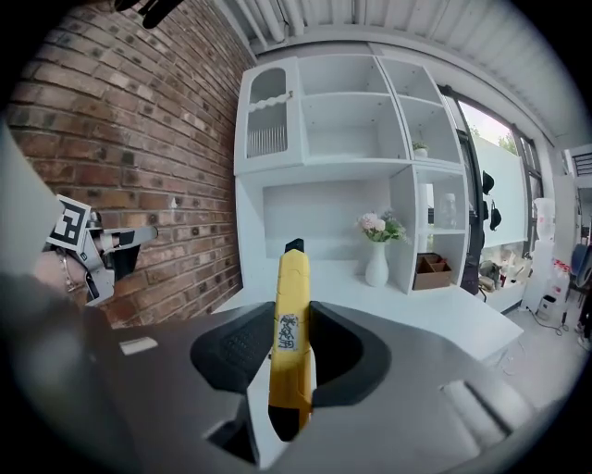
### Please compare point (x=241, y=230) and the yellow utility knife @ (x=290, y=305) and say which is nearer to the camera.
the yellow utility knife @ (x=290, y=305)

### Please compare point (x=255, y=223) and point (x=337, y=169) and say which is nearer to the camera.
point (x=337, y=169)

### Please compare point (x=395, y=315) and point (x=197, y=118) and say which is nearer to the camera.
point (x=395, y=315)

